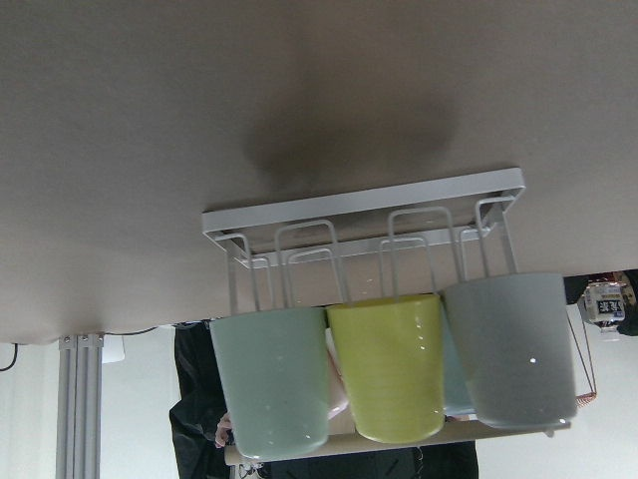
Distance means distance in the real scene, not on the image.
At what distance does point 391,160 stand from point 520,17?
118 mm

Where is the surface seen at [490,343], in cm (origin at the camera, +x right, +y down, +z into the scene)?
(9.8, 5.8, 26.6)

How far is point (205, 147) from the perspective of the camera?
0.25 meters

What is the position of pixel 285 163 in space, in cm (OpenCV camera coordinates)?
(-2.0, -4.6, 27.3)

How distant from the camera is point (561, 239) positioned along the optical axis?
1.762 ft

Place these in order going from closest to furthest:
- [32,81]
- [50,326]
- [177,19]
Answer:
[177,19] → [32,81] → [50,326]

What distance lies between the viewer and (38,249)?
37.4cm

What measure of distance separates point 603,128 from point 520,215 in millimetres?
158

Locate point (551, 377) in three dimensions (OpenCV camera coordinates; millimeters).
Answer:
(129, 75, 257)

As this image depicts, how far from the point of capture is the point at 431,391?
11.02 inches

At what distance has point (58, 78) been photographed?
18.2 centimetres

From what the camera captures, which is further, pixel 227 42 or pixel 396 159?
pixel 396 159

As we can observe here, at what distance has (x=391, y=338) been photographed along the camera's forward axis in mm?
273

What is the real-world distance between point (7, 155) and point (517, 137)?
0.28m

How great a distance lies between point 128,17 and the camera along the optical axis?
0.515 ft

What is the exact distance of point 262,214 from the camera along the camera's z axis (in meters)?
0.33

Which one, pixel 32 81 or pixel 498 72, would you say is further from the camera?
pixel 498 72

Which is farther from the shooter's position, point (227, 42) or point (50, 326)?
point (50, 326)

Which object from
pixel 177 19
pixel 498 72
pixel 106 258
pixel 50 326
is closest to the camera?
pixel 177 19

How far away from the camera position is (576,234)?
0.51 meters

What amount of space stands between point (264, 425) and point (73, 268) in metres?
0.28

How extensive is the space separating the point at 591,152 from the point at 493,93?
0.411ft

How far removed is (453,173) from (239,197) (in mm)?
145
